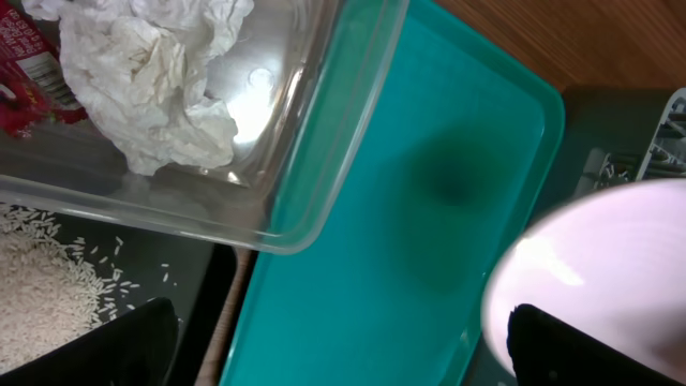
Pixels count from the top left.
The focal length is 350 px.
farthest of pixel [110, 109] and pixel [460, 186]	pixel [460, 186]
estimated depth of pixel [383, 308] (millimetres)	366
range pixel [106, 301] to pixel [152, 178] (millimetres)	102
nearer to lens (pixel [152, 178] / pixel [568, 196])	pixel [152, 178]
pixel [106, 301] camera distance (millimetres)	245
